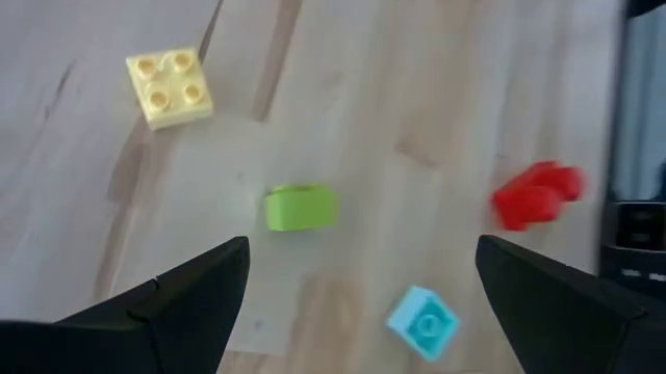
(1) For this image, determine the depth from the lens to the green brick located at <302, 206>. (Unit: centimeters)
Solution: 17.2 cm
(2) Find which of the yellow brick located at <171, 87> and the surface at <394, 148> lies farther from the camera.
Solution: The surface at <394, 148>
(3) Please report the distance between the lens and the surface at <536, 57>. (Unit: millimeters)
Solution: 294 mm
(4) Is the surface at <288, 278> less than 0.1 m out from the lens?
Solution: No
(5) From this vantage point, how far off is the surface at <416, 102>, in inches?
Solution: 9.5 in
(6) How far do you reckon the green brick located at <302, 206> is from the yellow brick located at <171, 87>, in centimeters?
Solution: 8.6 cm
